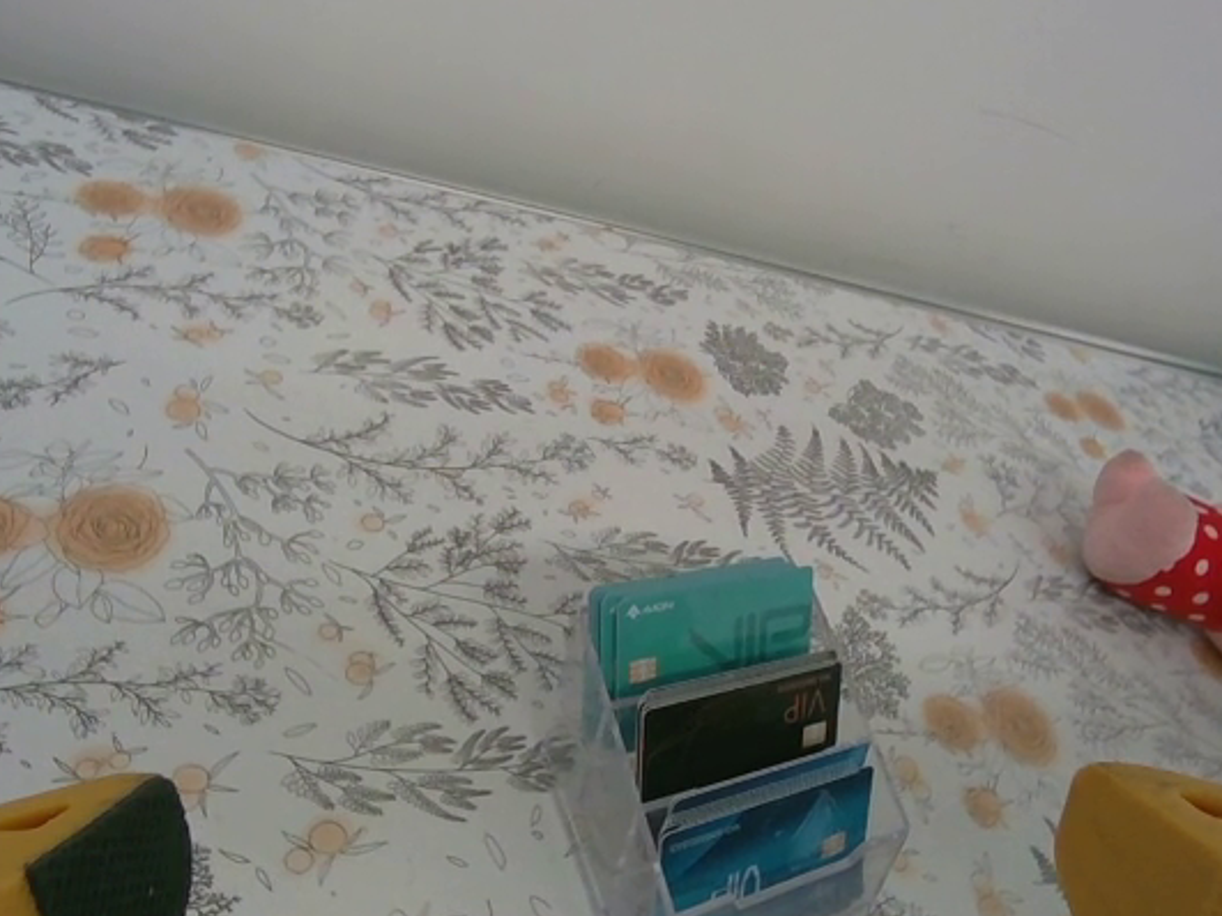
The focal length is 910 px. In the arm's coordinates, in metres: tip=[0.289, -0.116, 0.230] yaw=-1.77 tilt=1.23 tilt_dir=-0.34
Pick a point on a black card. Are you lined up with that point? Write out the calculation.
Black card: pixel (755, 723)
Spot straight below the gripper: below the picture
Gap right in the picture ≈ 0.114 m
Gap up in the picture ≈ 0.117 m
Picture right, in the arm's axes = (cos(yaw), sin(yaw)) = (cos(-1.77), sin(-1.77)) = (-0.198, -0.980)
Picture up, in the arm's axes = (-sin(yaw), cos(yaw)) = (0.980, -0.198)
Move = gap right · picture right + gap up · picture up = 0.114 · (-0.198, -0.980) + 0.117 · (0.980, -0.198) = (0.092, -0.135) m
New position = tip + move = (0.289, -0.116) + (0.092, -0.135) = (0.381, -0.251) m
Distance to move = √(0.092² + (-0.135)²) = 0.163 m
Lined up (within 0.02 m)? 0.163 ≥ 0.02, so no
